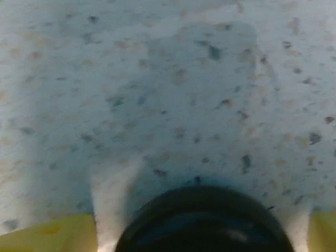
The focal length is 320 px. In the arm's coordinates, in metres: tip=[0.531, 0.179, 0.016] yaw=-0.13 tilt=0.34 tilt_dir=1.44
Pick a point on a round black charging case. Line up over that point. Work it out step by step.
Round black charging case: pixel (205, 245)
Where the gripper would land: (200, 229)
Error right in the picture: about 0.001 m
Error up in the picture: about 0.006 m, after correcting for the viewing angle (in raw pixels, the point is below the landing spot)
Picture right, in the arm's axes = (cos(yaw), sin(yaw)) = (cos(-0.13), sin(-0.13)) = (0.992, -0.130)
Picture up, in the arm's axes = (-sin(yaw), cos(yaw)) = (0.130, 0.992)
Move = error right * picture right + error up * picture up = 0.001 * (0.992, -0.130) + 0.006 * (0.130, 0.992) = (0.002, 0.006) m
New position = tip + move = (0.531, 0.179) + (0.002, 0.006) = (0.533, 0.185) m
Distance to move = sqrt(0.002^2 + 0.006^2) = 0.006 m
Lined up before moving (within 0.02 m)? 0.006 < 0.02, so yes
